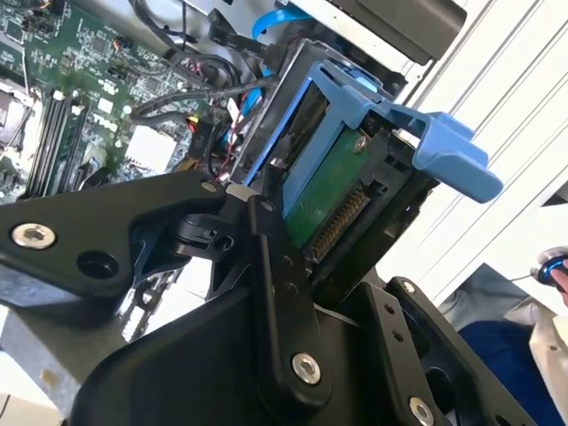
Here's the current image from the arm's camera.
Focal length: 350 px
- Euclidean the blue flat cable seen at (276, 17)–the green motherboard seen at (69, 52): 25.7 centimetres
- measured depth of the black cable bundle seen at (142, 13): 33.7 centimetres
